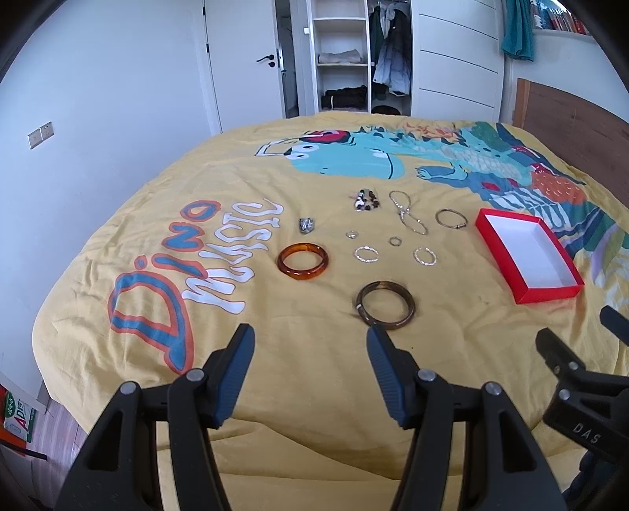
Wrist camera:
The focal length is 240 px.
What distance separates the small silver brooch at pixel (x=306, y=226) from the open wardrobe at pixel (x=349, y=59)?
157.9 cm
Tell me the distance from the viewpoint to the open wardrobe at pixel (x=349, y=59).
120.2 cm
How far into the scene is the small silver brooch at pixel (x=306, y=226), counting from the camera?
43.2 cm
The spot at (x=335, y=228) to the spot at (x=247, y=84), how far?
196.4 cm
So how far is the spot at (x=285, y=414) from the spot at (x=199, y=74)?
266.2 cm
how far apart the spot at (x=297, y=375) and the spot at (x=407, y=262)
23.2 cm
